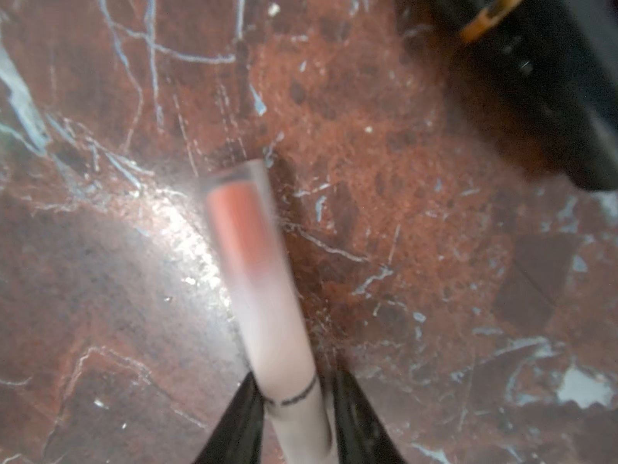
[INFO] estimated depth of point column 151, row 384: 0.10 m.
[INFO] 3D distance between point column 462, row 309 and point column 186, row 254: 0.09 m.
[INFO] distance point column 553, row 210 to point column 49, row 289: 0.16 m.
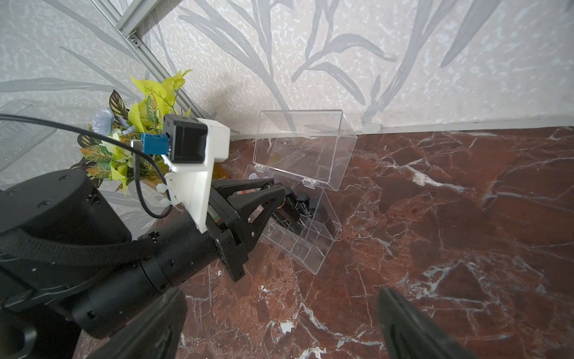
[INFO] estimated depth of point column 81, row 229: 0.13 m.
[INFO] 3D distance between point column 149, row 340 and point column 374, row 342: 0.26 m.
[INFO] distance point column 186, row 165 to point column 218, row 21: 0.44 m.
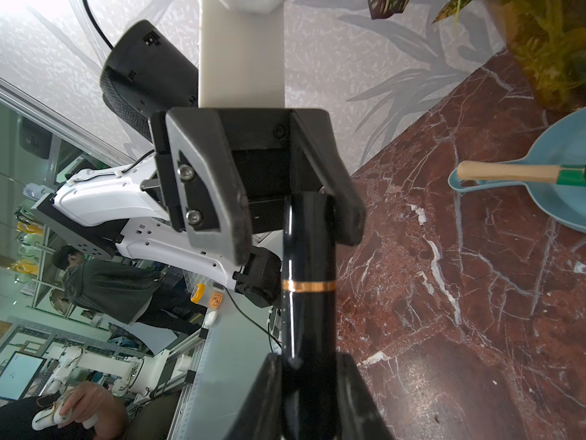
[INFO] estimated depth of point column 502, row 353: 0.22 m.
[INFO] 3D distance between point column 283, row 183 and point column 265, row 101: 0.05 m.
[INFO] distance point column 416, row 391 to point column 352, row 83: 0.53 m.
